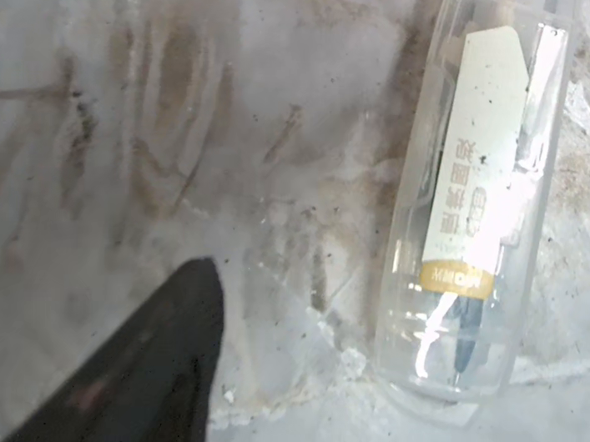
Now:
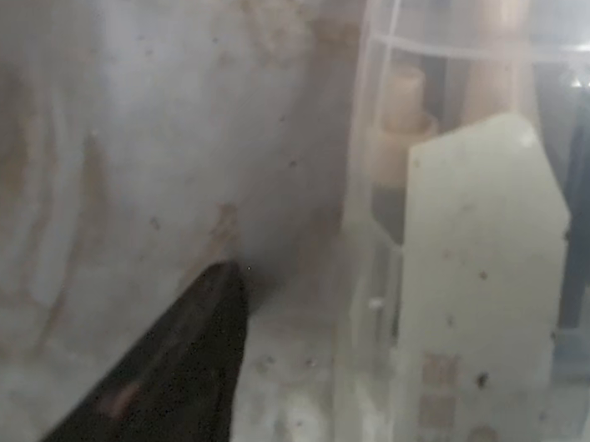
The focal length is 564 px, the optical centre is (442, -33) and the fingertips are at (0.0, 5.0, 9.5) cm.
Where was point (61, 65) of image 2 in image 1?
[217, 26]
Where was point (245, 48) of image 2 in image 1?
[311, 16]
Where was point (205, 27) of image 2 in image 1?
[292, 5]
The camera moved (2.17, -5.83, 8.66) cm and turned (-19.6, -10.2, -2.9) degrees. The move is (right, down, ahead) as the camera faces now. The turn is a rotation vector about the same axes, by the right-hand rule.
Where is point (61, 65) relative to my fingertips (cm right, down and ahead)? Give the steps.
Same point in image 1: (217, 26)
Lens distortion: small
With the camera's turn undone = (217, 26) rotated by (19.6, 10.2, 2.9) degrees = (326, -177)
Shift in x = 326 - 61 = 265 px
Pixels from centre = 326 - 442 = -116 px
Depth = (focal length * move right - pixels from centre * move ahead) / shift = (564 * 2.17 - (-116) * 8.66) / 265 = (1223.88 - (-1004.56)) / 265 = 2228.44 / 265 = 8.4 cm
Right of the camera = (x - centre x) * depth / focal length = (61 - 442) * 8.4 / 564 = -5.7 cm
Down from the camera = (y - centre y) * depth / focal length = (65 - (-33)) * 8.4 / 564 = 1.5 cm
From the fingertips = (right, down, depth) - fingertips = (-5.7, 1.5, 8.4) - (0.0, 5.0, 9.5) = (-5.7, -3.5, -1.1) cm
If I closed now, would that point be between the fingertips? no
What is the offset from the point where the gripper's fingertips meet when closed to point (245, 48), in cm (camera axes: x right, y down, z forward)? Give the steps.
Same point in image 1: (311, 16)
Lens distortion: small
With the camera's turn undone = (311, 16) rotated by (19.6, 10.2, 2.9) degrees = (415, -184)
Shift in y = -184 - 48 = -232 px
Pixels from centre = -184 - (-33) = -151 px
Depth = (focal length * move down - pixels from centre * move ahead) / shift = (564 * (-5.83) - (-151) * 8.66) / (-232) = (-3288.12 - (-1307.66)) / (-232) = -1980.46 / (-232) = 8.5 cm
Right of the camera = (x - centre x) * depth / focal length = (245 - 442) * 8.5 / 564 = -3.0 cm
Down from the camera = (y - centre y) * depth / focal length = (48 - (-33)) * 8.5 / 564 = 1.2 cm
From the fingertips = (right, down, depth) - fingertips = (-3.0, 1.2, 8.5) - (0.0, 5.0, 9.5) = (-3.0, -3.8, -1.0) cm
If I closed now, would that point be between the fingertips? no
